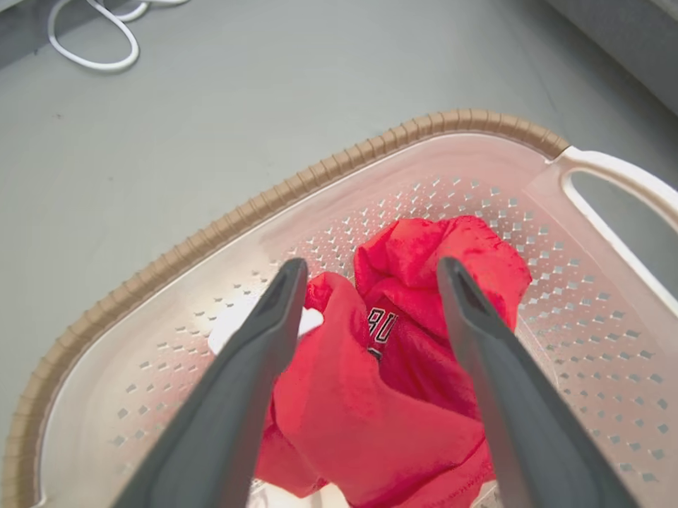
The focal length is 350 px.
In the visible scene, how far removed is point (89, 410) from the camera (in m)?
0.172

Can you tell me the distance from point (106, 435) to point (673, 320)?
0.282m

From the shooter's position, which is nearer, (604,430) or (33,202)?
(604,430)

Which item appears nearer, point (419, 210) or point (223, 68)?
point (419, 210)

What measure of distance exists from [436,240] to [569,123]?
0.251 meters

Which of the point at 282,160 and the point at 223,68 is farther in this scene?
the point at 223,68

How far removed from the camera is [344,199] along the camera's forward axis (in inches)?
7.62

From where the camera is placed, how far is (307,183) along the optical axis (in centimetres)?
16.9

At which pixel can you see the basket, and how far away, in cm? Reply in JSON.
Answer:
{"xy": [354, 152], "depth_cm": 17.0}

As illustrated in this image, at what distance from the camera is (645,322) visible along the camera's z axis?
0.520ft

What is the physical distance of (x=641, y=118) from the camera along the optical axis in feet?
1.053

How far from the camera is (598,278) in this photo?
173 mm

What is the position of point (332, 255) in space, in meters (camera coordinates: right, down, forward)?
(-0.003, 0.001, 0.241)

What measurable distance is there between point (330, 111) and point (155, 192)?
0.628 ft

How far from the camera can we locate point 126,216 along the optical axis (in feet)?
1.155

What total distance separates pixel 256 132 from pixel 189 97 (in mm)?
91

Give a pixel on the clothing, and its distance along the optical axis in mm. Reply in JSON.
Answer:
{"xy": [426, 247], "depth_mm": 211}

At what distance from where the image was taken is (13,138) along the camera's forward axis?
394mm

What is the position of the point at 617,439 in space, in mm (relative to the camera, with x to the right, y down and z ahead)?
(160, 108, 179)
